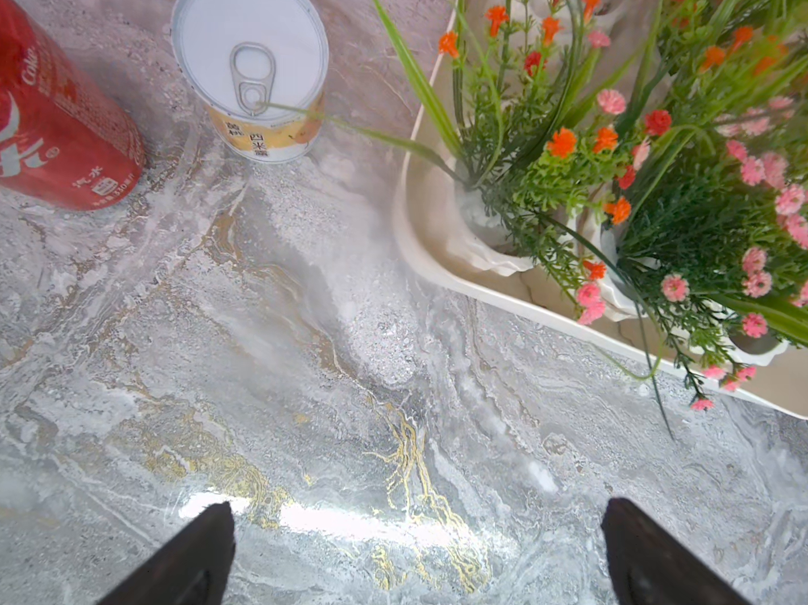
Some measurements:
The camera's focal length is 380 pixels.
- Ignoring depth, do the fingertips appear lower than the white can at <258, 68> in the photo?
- yes
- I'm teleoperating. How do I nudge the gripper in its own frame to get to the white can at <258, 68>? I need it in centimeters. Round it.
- left by 8 cm, up by 10 cm, forward by 16 cm
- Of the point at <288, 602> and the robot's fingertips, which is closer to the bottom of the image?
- the point at <288, 602>
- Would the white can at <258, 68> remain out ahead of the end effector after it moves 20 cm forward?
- no
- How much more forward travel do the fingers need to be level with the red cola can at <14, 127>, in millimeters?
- 90 mm
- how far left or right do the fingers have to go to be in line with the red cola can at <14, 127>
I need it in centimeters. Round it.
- left by 15 cm
